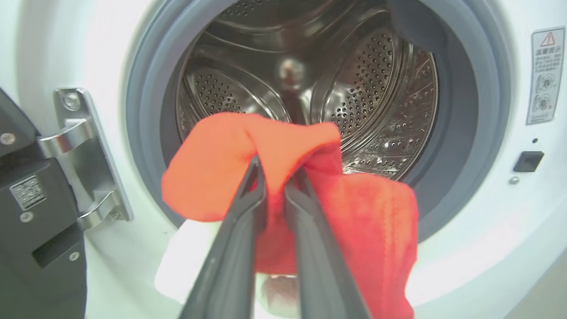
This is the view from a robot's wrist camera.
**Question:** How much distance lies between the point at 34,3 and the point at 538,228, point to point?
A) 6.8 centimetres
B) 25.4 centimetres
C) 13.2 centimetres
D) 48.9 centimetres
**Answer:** D

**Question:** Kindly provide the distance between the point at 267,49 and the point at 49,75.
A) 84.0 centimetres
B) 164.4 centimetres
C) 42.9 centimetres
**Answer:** C

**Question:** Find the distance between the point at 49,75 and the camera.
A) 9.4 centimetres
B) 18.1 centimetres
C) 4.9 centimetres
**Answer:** B

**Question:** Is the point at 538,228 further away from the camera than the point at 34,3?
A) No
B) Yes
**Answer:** B

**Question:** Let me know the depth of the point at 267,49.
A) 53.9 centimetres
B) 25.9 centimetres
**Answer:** A

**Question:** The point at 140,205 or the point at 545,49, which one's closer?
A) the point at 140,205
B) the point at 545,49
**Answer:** B

